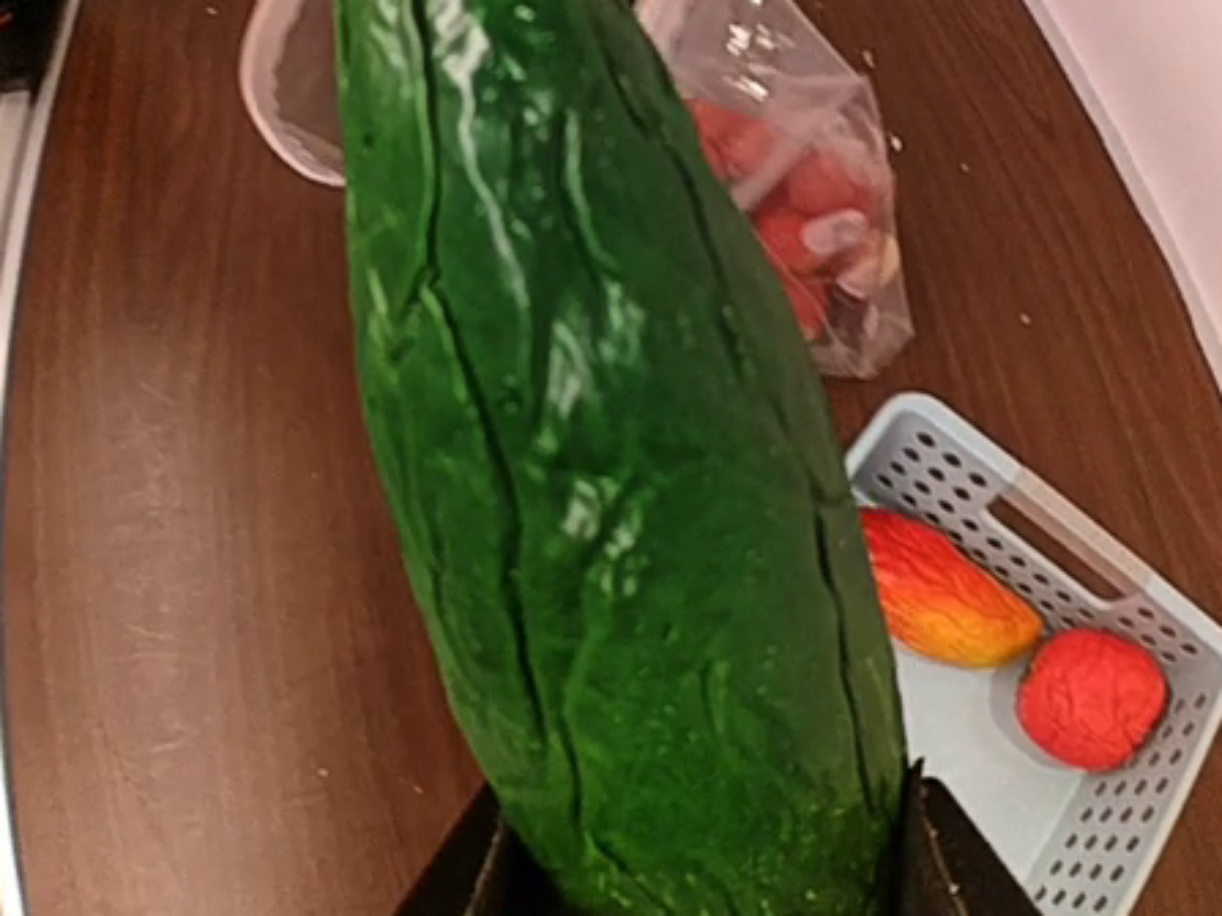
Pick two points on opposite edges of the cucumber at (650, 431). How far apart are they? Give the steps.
True span ≈ 3.5 cm
Endpoints: (392, 505), (818, 384)
Span in pixels = √((818 - 392)² + (505 - 384)²) = 443 px
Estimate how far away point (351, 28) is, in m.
0.064
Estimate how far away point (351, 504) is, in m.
0.398
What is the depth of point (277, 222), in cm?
45.6
